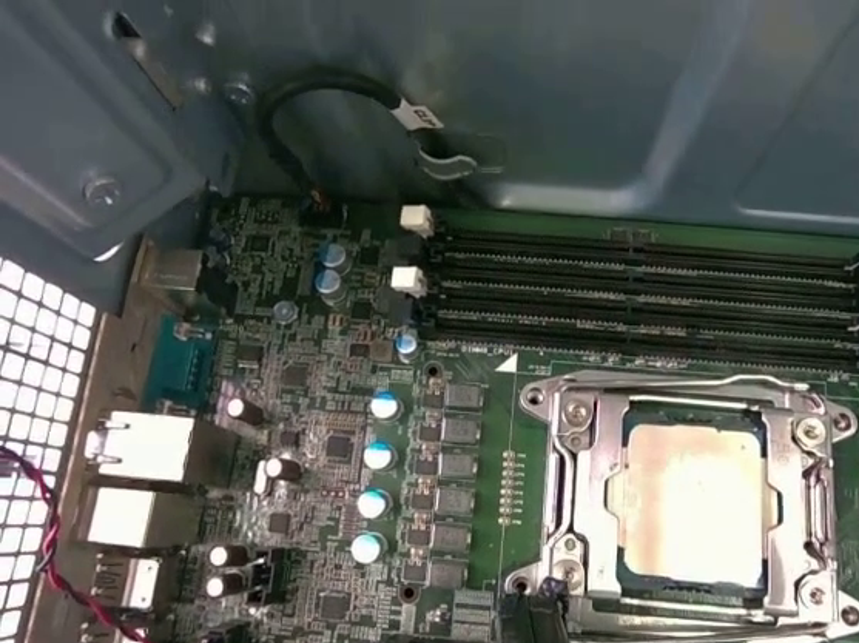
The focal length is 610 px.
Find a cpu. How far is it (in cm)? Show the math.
Location: (690, 497)
Edges: (604, 499), (761, 508)
Apparent size = √((761 - 604)² + (508 - 499)²) = 157 px
Physical size ≈ 4.5 cm
Depth = focal length · physical size / apparent size = 610 · 4.5 / 157 = 17.5 cm
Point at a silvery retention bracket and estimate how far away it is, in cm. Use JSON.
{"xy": [599, 497], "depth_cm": 17.7}
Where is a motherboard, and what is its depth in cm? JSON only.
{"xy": [310, 464], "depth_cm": 18.7}
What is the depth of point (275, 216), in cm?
20.7
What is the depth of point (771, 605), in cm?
16.9
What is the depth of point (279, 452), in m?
0.188
